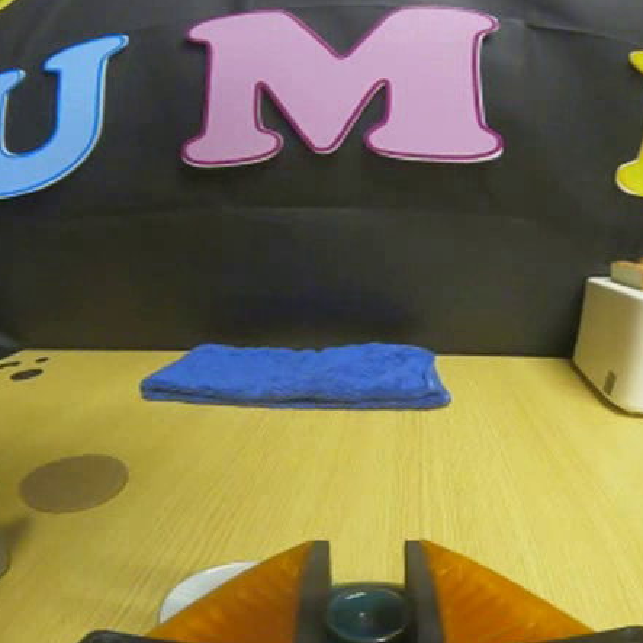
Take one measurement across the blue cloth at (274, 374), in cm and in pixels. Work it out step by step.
Physical size ≈ 37.0 cm
Edges: (154, 373), (437, 376)
Size in pixels = sqrt((437 - 154)^2 + (376 - 373)^2) = 283 px
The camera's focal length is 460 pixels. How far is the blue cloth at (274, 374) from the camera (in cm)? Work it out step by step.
Depth = focal length * physical size / size in pixels = 460 * 37.0 / 283 = 60.1 cm
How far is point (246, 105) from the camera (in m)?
0.494
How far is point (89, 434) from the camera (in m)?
0.444
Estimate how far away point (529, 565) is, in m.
0.268
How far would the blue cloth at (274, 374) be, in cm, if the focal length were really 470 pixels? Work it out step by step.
Depth = focal length * physical size / size in pixels = 470 * 37.0 / 283 = 61.4 cm
